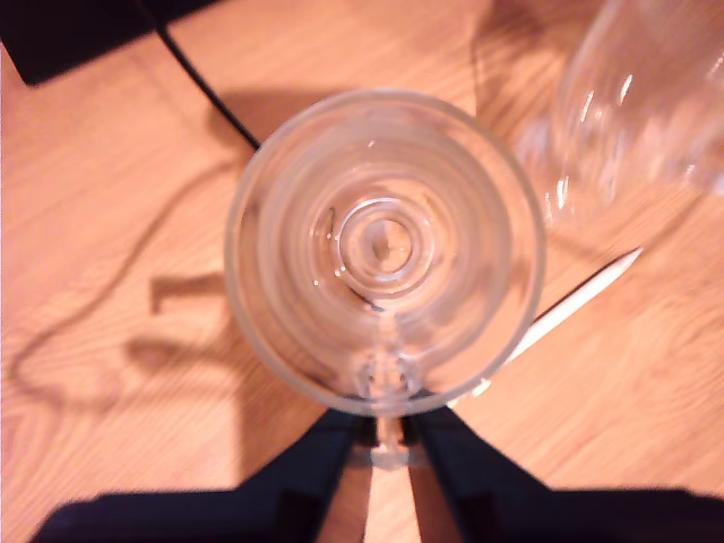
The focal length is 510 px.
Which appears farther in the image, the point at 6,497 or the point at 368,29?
the point at 368,29

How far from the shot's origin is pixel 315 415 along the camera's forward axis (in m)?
0.279

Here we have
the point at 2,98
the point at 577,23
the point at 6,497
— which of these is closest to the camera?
the point at 6,497

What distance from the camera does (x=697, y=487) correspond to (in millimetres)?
294

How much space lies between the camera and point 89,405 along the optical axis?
0.270 m

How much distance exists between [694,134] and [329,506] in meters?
0.339

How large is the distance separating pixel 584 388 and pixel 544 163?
13.4cm

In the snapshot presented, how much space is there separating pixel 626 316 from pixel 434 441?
248 mm

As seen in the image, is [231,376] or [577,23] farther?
[577,23]

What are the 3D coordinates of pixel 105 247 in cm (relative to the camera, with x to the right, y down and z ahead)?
(-14.7, -1.9, 28.0)

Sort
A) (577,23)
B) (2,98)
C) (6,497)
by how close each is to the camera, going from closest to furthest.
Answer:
(6,497), (2,98), (577,23)

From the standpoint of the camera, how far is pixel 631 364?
0.298m

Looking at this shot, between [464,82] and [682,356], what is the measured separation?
208mm

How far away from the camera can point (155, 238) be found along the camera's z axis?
283 millimetres

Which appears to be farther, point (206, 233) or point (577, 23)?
point (577, 23)

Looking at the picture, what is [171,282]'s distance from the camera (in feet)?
0.922

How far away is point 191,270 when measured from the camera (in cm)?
28.3

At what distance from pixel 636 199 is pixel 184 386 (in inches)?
11.11

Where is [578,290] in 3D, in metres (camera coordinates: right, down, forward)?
(0.118, 0.005, 0.298)

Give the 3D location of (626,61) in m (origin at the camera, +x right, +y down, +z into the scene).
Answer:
(0.156, -0.137, 0.320)

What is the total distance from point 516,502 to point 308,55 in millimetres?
299

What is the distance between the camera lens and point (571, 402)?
293 mm

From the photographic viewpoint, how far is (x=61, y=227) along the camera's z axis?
280 millimetres
